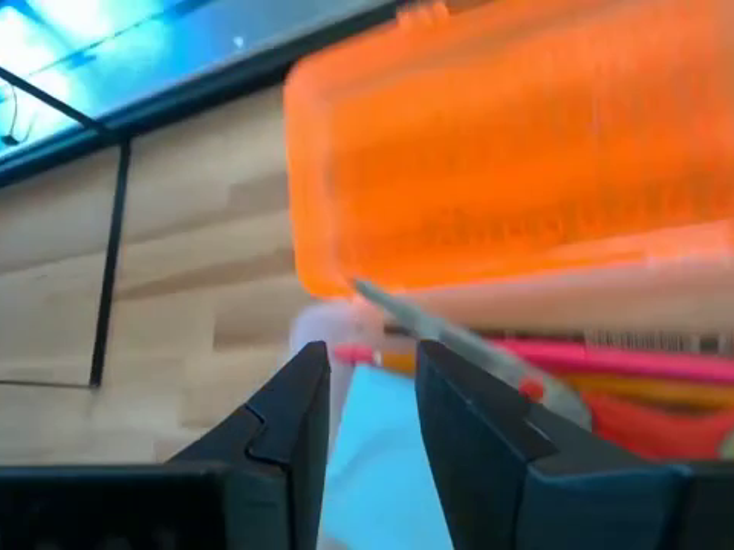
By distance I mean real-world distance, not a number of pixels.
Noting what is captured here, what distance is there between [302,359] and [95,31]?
1.631 feet

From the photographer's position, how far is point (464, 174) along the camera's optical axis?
0.270 meters

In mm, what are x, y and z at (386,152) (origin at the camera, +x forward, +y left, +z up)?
(292, -11, 72)

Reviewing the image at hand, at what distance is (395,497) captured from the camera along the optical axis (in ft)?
0.691

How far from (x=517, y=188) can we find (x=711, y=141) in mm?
82

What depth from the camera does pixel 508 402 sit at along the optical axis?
77 mm

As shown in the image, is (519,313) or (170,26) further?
(170,26)

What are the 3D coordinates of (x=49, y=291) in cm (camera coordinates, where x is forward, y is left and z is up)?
(39.5, 26.5, -1.3)

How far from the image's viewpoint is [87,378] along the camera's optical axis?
13.77 inches

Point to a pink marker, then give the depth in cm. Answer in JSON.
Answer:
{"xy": [661, 365], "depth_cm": 20.9}

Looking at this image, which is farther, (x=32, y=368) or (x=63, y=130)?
(x=63, y=130)

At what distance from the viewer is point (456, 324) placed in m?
0.253

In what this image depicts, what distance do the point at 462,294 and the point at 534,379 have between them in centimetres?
5.6

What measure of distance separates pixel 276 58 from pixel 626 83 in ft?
0.710

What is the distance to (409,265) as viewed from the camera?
0.884 feet

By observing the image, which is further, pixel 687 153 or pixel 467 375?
pixel 687 153

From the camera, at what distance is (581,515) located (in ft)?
0.165

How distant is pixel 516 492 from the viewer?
2.49 inches
